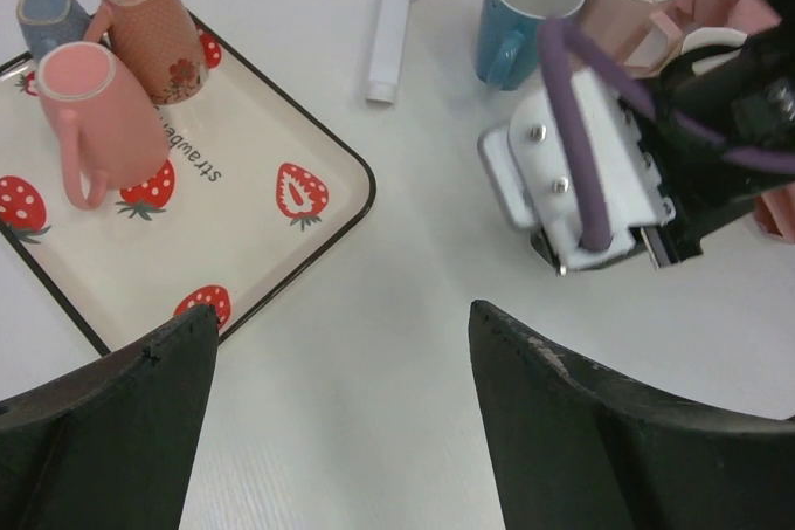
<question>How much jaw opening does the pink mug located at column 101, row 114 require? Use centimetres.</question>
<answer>About 8.2 cm.</answer>
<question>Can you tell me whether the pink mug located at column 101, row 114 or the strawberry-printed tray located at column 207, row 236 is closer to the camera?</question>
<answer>The pink mug.</answer>
